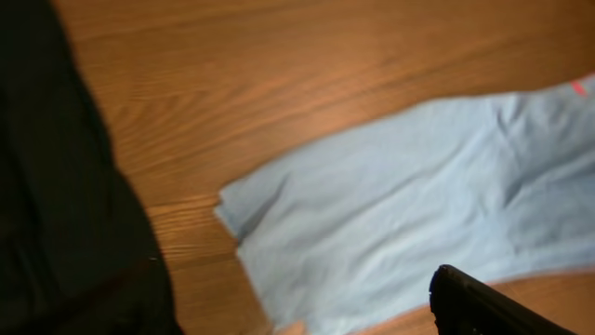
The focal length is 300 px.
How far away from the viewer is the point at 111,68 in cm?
35.5

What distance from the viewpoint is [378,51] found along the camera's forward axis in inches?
14.47

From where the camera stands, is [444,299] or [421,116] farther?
[421,116]

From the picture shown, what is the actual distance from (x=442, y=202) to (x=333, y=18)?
0.260m

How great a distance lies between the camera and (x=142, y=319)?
0.084 m

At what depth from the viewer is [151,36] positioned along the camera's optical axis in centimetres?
35.9

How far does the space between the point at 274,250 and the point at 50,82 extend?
1.052 feet

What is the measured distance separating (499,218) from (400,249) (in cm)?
13.0

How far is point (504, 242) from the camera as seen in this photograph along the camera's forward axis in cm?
36.5

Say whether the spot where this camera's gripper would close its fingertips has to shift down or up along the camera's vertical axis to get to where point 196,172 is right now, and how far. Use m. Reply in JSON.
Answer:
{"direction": "up", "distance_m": 0.029}

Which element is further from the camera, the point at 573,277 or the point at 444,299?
the point at 573,277

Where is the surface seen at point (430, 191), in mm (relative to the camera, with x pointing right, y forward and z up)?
(159, 363, -27)

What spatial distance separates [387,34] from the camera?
36.9 centimetres

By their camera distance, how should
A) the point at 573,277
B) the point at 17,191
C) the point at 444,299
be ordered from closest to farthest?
the point at 444,299
the point at 17,191
the point at 573,277

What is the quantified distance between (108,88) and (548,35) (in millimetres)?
544

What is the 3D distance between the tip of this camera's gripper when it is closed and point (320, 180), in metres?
0.266

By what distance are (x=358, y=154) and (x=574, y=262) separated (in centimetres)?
29.7

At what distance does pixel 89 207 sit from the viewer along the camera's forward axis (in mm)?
335

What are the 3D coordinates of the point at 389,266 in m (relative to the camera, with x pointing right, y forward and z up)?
(0.107, 0.358, -0.116)

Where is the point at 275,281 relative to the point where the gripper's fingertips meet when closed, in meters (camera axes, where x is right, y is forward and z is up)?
(-0.026, 0.258, -0.098)

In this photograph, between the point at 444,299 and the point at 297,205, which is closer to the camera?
the point at 444,299

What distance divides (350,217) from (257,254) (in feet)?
0.383

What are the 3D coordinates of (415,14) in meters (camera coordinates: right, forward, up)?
(0.144, 0.371, 0.191)

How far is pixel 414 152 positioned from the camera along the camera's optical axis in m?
0.364

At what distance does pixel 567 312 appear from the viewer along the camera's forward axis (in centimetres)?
36.4

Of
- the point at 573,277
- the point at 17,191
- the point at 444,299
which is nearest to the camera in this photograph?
the point at 444,299

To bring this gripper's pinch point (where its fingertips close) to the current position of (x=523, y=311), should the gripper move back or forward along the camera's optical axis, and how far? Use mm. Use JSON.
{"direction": "back", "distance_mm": 31}
